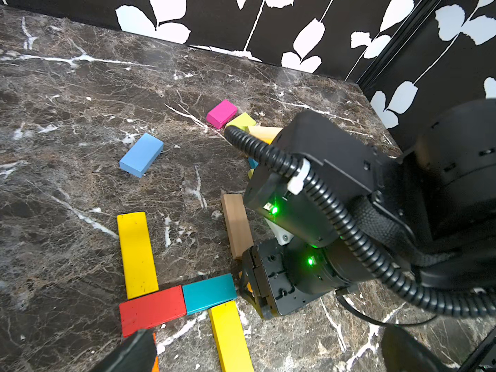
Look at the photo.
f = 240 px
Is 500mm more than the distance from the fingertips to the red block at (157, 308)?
yep

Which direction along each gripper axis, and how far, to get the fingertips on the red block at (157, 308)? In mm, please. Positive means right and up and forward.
-111, -112, +109

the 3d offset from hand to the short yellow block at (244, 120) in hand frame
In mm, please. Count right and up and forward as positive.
-39, +19, +400

